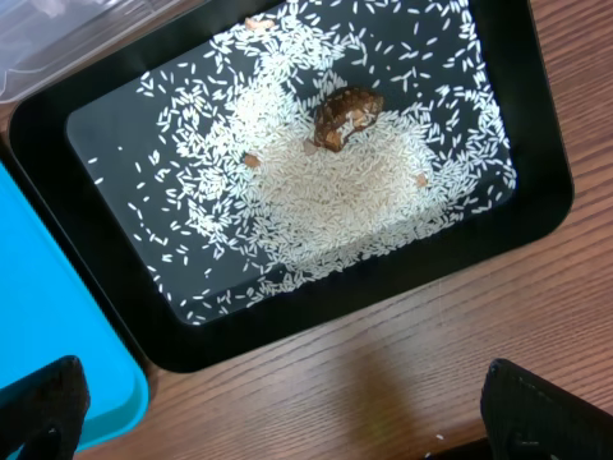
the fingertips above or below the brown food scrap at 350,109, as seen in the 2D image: below
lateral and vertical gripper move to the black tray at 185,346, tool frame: left: 0.07 m, down: 0.12 m
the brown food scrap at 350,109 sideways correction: right: 0.04 m
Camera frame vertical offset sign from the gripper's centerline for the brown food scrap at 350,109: up
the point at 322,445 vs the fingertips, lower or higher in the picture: lower
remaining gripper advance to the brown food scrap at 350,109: 0.16 m
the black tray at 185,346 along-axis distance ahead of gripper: 0.16 m
